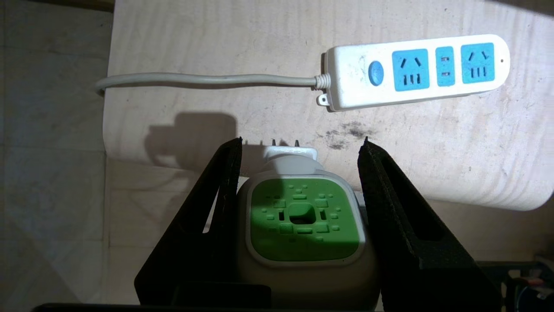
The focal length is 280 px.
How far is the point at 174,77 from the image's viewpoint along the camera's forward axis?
0.25 meters

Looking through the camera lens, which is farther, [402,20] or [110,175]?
[110,175]

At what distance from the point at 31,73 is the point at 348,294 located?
1.28m

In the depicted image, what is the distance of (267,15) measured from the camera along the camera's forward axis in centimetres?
26.8

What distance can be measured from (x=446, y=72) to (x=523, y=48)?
11.9cm

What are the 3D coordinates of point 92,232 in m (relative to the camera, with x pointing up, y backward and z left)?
(-0.256, -1.010, 0.665)

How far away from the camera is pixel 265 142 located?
0.906 ft

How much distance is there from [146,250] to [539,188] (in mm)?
1097

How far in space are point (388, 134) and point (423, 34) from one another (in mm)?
107

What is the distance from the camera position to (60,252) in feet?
3.29

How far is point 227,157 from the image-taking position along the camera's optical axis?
107mm

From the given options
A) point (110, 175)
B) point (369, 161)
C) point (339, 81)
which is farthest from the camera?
point (110, 175)

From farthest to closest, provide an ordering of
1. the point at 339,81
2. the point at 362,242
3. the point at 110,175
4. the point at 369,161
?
the point at 110,175 → the point at 339,81 → the point at 369,161 → the point at 362,242

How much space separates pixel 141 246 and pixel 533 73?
1.14m

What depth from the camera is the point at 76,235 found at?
1.00m

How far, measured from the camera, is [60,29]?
0.96 metres

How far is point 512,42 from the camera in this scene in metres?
0.30

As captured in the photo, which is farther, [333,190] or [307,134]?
[307,134]

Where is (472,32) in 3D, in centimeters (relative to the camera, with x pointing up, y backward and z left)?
(13.4, -29.2, -20.4)

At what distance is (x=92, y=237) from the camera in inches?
39.80

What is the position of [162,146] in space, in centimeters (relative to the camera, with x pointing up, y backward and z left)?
(1.4, -26.8, 10.9)

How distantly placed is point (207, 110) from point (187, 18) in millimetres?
86
